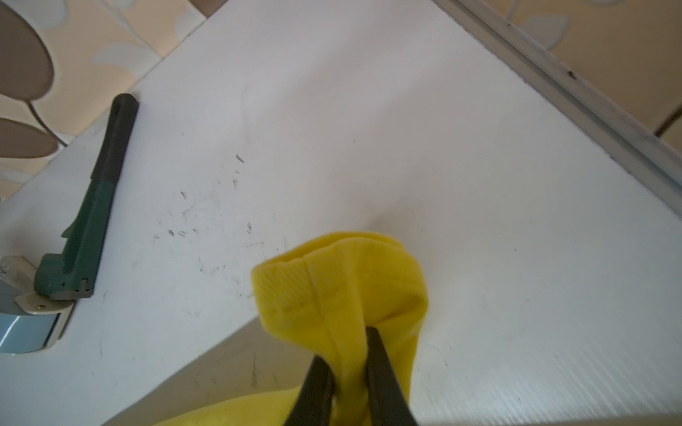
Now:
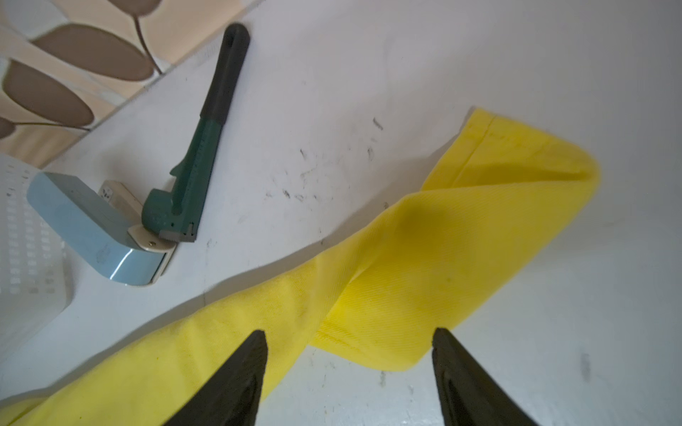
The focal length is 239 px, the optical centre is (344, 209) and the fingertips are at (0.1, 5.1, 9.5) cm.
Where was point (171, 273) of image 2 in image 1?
[70, 333]
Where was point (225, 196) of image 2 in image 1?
[120, 247]
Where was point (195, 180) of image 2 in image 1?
[87, 237]
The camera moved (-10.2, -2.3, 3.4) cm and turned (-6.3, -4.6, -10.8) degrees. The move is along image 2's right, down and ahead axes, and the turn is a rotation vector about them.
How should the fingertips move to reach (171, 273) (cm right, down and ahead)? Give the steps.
Same point in image 1: (70, 333)
Lens distortion: small
Without the rotation = (70, 333) rotated by (6.3, 4.6, 10.8) degrees = (106, 248)
Parallax in x = 106 - 171 = -65 px
Pixels from centre = 106 - 344 = -238 px
Depth = (focal length · move right - pixels from centre · move ahead) / parallax = (239 · (-10.2) - (-238) · 3.4) / (-65) = (-2437.8 - (-809.2)) / (-65) = -1628.6 / (-65) = 25.1 cm
Right of the camera ≈ -18.3 cm
Down from the camera ≈ 6.3 cm
From the fingertips = (right, down, depth) - fingertips = (-18.3, 6.3, 25.1) - (0.1, 5.1, 9.5) = (-18.4, 1.2, 15.6) cm
Would closing now pinch that exact spot? no
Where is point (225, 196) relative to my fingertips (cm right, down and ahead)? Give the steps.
Same point in image 1: (120, 247)
Lens distortion: small
Without the rotation = (120, 247) rotated by (6.3, 4.6, 10.8) degrees = (153, 181)
Parallax in x = 153 - 225 = -72 px
Pixels from centre = 153 - 344 = -191 px
Depth = (focal length · move right - pixels from centre · move ahead) / parallax = (239 · (-10.2) - (-191) · 3.4) / (-72) = (-2437.8 - (-649.4)) / (-72) = -1788.4 / (-72) = 24.8 cm
Right of the camera = (x - centre x) · depth / focal length = (225 - 344) · 24.8 / 239 = -12.3 cm
Down from the camera = (y - centre y) · depth / focal length = (196 - 209) · 24.8 / 239 = -1.3 cm
From the fingertips = (right, down, depth) - fingertips = (-12.3, -1.3, 24.8) - (0.1, 5.1, 9.5) = (-12.4, -6.4, 15.3) cm
Would closing now pinch that exact spot? no
